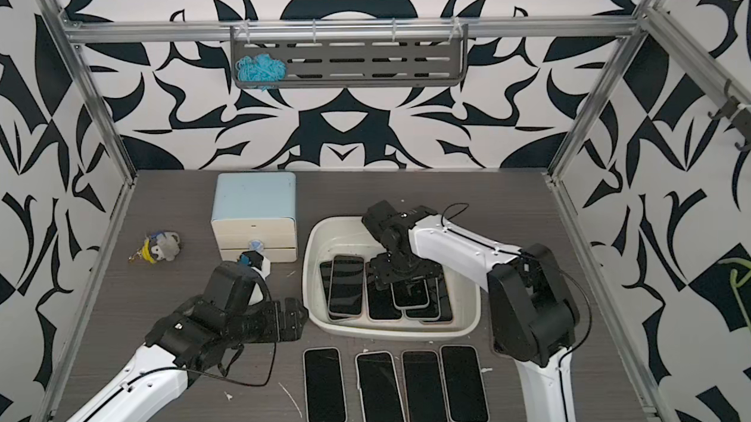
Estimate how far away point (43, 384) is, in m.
0.902
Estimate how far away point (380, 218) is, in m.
0.823
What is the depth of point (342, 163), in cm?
124.3
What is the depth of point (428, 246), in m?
0.694
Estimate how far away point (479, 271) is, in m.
0.598
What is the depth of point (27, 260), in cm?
86.3
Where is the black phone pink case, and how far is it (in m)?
(325, 397), 0.849 m
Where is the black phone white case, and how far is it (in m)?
(422, 369), 0.882 m
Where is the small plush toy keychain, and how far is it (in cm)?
(162, 247), 100.9 cm
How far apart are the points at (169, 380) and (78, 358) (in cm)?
51.4
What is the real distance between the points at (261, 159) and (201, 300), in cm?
68.6
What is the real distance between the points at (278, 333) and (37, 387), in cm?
55.5
